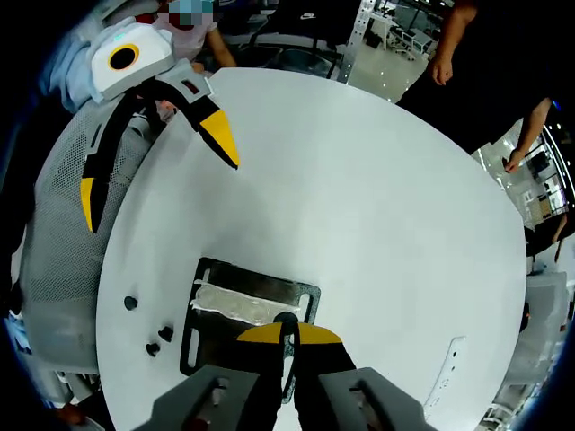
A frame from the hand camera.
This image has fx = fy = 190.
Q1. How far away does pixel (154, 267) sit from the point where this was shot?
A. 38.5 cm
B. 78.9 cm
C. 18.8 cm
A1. C

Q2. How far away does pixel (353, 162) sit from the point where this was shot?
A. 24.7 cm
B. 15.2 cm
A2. A

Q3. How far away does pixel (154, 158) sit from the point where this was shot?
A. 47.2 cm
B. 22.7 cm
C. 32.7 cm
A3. B

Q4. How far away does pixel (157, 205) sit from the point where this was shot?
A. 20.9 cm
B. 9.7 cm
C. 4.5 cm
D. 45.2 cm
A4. A

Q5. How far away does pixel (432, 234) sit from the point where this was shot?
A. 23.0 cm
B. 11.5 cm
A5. A

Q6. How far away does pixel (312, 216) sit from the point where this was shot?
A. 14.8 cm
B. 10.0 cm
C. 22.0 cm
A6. C

